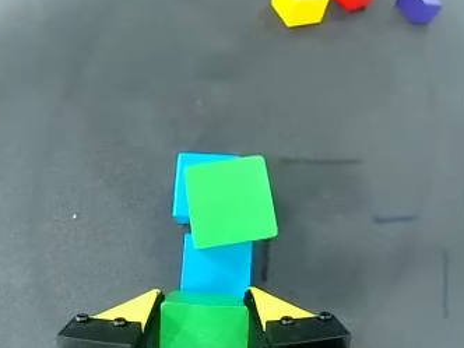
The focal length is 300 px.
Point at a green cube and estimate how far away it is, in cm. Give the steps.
Position in the image: (228, 192)
Edge pixels: (189, 208), (272, 195)
Apparent size = √((272 − 189)² + (208 − 195)²) = 84 px
Real size ≈ 2.9 cm
Distance = focal length × real size / apparent size = 300 × 2.9 / 84 = 10.4 cm
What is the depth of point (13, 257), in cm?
15.4
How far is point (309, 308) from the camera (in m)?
0.147
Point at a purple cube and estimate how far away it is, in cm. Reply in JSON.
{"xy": [418, 3], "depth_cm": 18.2}
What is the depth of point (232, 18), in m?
0.196
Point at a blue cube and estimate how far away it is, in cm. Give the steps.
Position in the image: (220, 269)
Edge pixels: (183, 262), (250, 269)
Apparent size = √((250 − 183)² + (269 − 262)²) = 67 px
Real size ≈ 2.9 cm
Distance = focal length × real size / apparent size = 300 × 2.9 / 67 = 13.0 cm
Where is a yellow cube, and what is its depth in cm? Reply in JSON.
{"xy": [299, 0], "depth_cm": 16.8}
